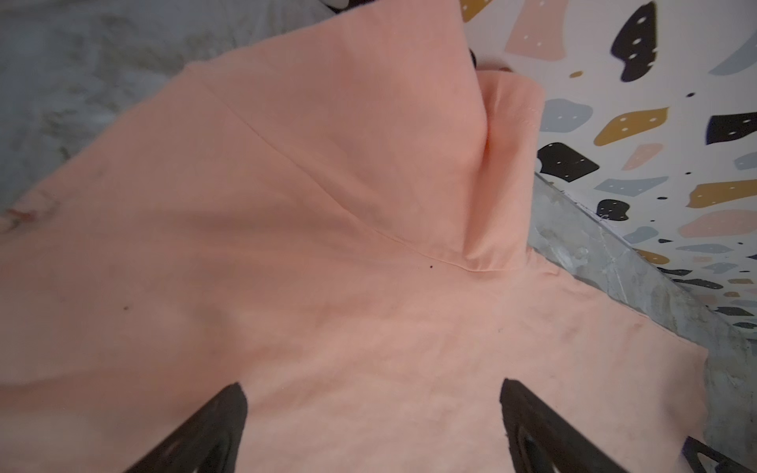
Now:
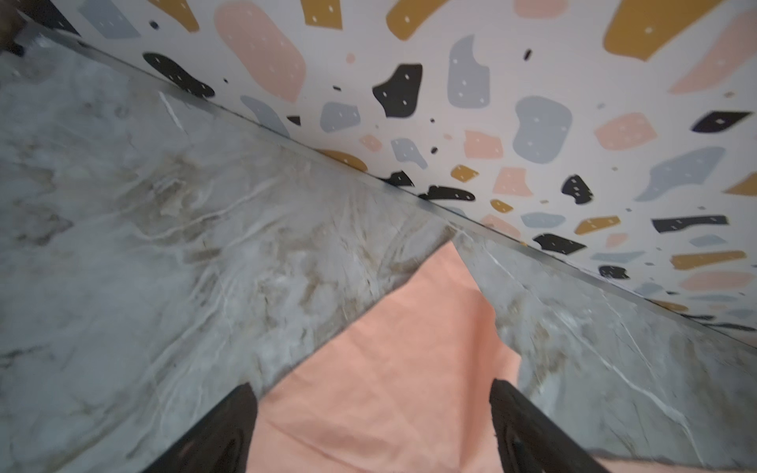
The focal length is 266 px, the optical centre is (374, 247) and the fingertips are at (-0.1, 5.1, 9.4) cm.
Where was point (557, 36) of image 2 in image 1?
out of view
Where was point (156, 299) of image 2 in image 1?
out of view
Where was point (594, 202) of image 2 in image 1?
[646, 78]
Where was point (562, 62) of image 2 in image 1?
out of view
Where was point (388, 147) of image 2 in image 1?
out of view
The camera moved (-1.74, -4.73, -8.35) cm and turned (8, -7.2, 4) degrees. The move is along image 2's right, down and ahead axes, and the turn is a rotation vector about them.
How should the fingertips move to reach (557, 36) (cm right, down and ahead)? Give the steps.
In image 1: out of view, so can't triangulate
Depth ≈ 13.0 cm
Right of the camera ≈ 9.0 cm
Down from the camera ≈ -9.7 cm
From the fingertips = (right, down, depth) − fingertips = (9.0, -9.7, 13.0) − (-0.1, 5.1, 9.4) = (9.1, -14.8, 3.6) cm
Is that point where the fingertips would close? no
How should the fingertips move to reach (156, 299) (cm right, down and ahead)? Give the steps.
In image 1: out of view, so can't triangulate
Depth ≈ 17.4 cm
Right of the camera ≈ -14.3 cm
Down from the camera ≈ 3.1 cm
From the fingertips = (right, down, depth) − fingertips = (-14.3, 3.1, 17.4) − (-0.1, 5.1, 9.4) = (-14.2, -2.0, 8.0) cm
Is that point where the fingertips would close? no
